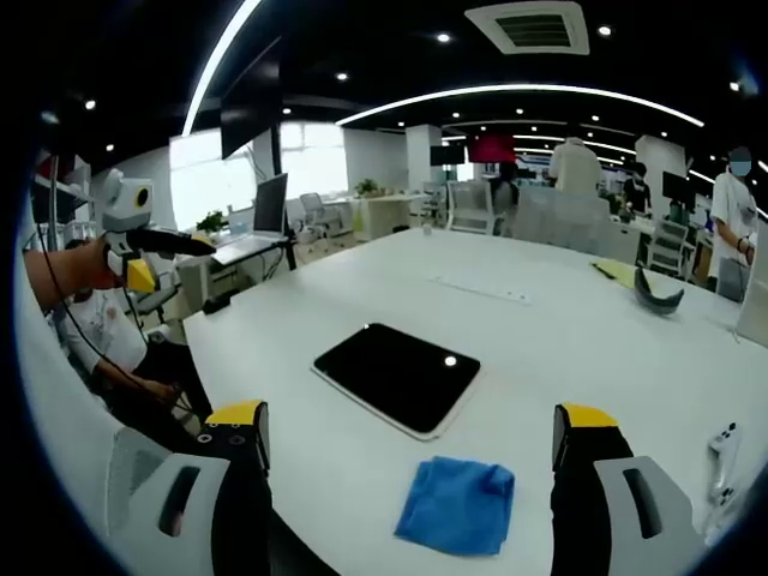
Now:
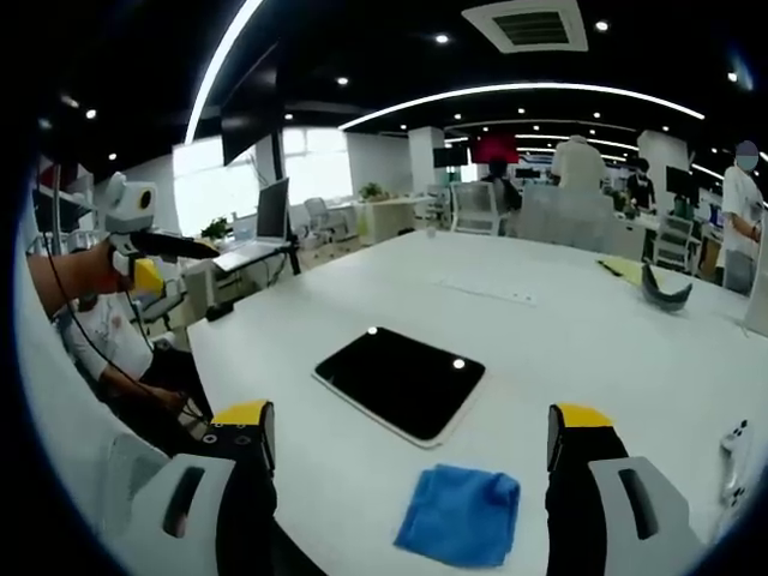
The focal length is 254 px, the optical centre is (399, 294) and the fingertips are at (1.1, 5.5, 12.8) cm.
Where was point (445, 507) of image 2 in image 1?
[442, 496]
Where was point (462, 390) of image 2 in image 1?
[458, 385]
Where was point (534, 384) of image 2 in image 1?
[529, 381]
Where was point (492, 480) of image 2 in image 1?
[488, 472]
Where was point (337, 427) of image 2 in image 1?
[336, 421]
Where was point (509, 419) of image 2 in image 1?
[504, 414]
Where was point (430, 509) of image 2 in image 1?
[427, 498]
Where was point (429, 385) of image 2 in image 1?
[425, 380]
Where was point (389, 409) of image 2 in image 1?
[387, 403]
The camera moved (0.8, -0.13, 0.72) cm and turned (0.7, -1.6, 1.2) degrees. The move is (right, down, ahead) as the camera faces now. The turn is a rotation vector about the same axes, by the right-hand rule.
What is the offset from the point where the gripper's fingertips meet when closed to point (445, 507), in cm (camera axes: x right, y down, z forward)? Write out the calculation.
In image 1: (442, 496)
Lens distortion: too large to triangulate
Depth ≈ 16.2 cm
Right of the camera ≈ 4.1 cm
Down from the camera ≈ 18.8 cm
From the fingertips = (right, down, depth) - fingertips = (4.1, 18.8, 16.2) - (1.1, 5.5, 12.8) = (3.0, 13.3, 3.4) cm
Is that point where the fingertips would close? no
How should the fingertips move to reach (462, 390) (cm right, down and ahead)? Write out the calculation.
In image 1: (458, 385)
Lens distortion: small
Corrected for the turn = (458, 385) rotated by (-0.7, 1.6, -1.2) degrees = (468, 388)
Parallax in x = 468 - 462 = 6 px, too small to triangulate
Depth ≈ 31.4 cm
Right of the camera ≈ 8.5 cm
Down from the camera ≈ 12.9 cm
From the fingertips = (right, down, depth) - fingertips = (8.5, 12.9, 31.4) - (1.1, 5.5, 12.8) = (7.4, 7.4, 18.6) cm
Is that point where the fingertips would close? no
